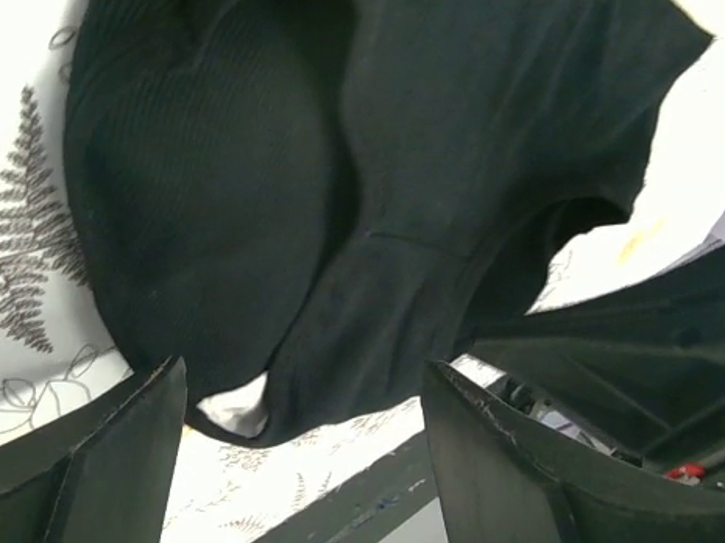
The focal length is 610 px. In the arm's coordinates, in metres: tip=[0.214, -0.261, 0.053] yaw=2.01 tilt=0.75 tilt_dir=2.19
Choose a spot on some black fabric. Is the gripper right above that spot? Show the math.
Black fabric: at (345, 128)
Where the gripper would land: (227, 308)
Gap right in the picture: about 0.037 m
Gap up in the picture: about 0.042 m
Picture right, in the arm's axes = (cos(yaw), sin(yaw)) = (cos(2.01), sin(2.01)) = (-0.425, 0.905)
Picture up, in the arm's axes = (-sin(yaw), cos(yaw)) = (-0.905, -0.425)
Move = gap right * picture right + gap up * picture up = 0.037 * (-0.425, 0.905) + 0.042 * (-0.905, -0.425) = (-0.054, 0.016) m
Goal = tip + move = (0.214, -0.261) + (-0.054, 0.016) = (0.160, -0.245) m
Distance to move = sqrt((-0.054)^2 + 0.016^2) = 0.056 m
Lined up (within 0.02 m)? 0.056 >= 0.02, so no
